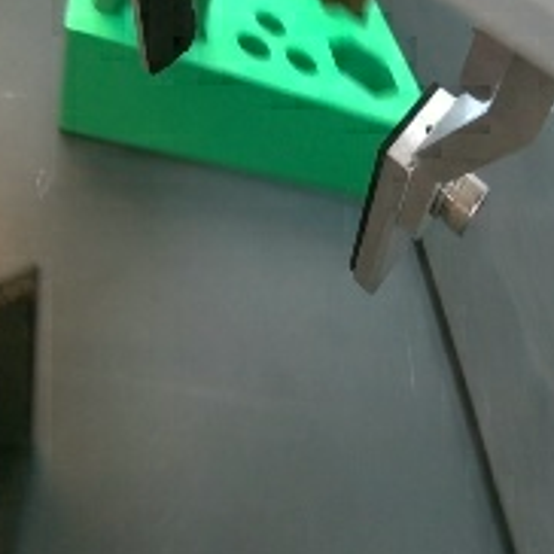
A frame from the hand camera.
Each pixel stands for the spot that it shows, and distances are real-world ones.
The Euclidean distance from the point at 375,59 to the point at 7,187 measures 24.8 cm.
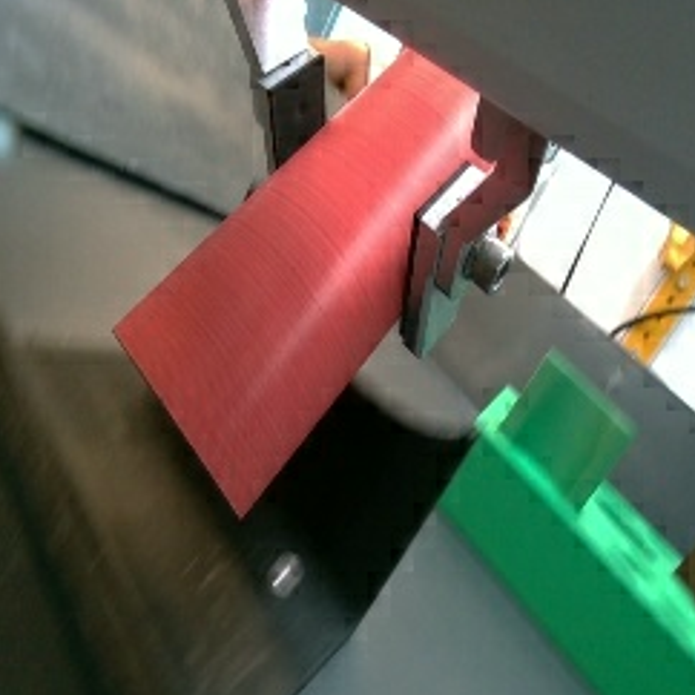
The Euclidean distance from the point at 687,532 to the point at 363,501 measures 46.8 cm.
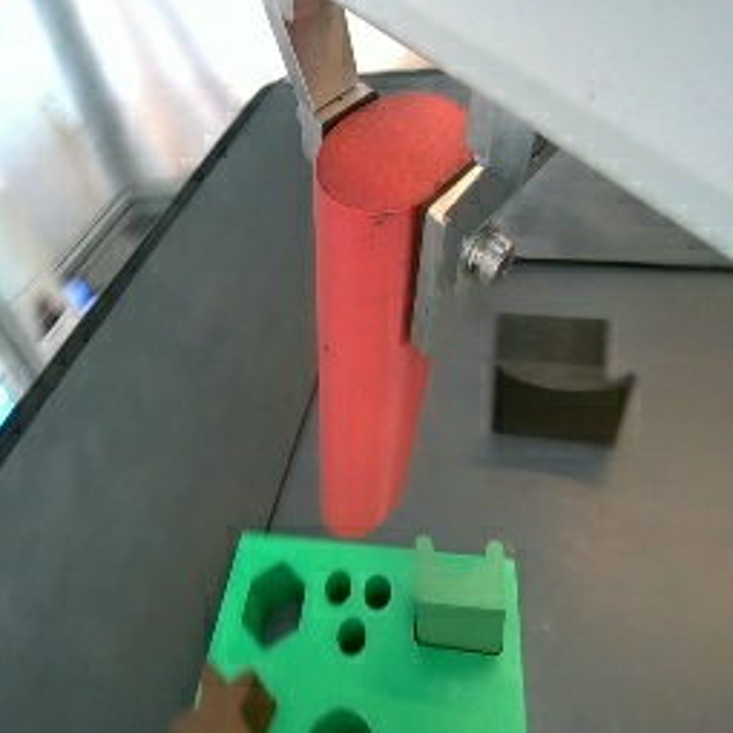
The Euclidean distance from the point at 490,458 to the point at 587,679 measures 16.6 cm.
